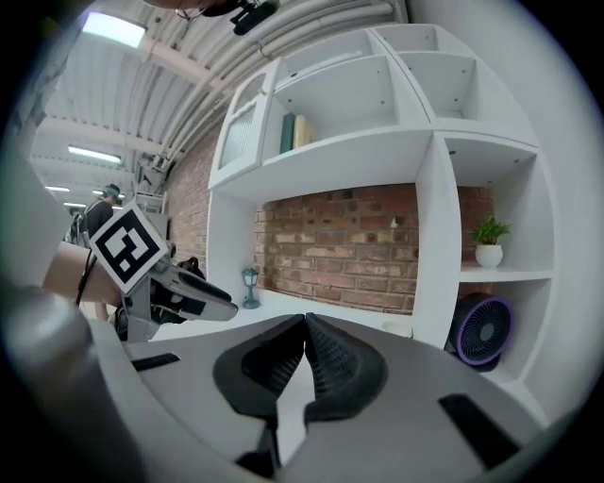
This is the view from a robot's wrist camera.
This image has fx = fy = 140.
Which is closest to the camera between the surface at column 337, row 349 and the surface at column 310, row 291? The surface at column 337, row 349 is closer.
How far is the surface at column 310, row 291 away from the surface at column 293, row 235? Best guess: 28.4 centimetres.
Depth reading at the surface at column 305, row 260? Depth: 66.2 centimetres.
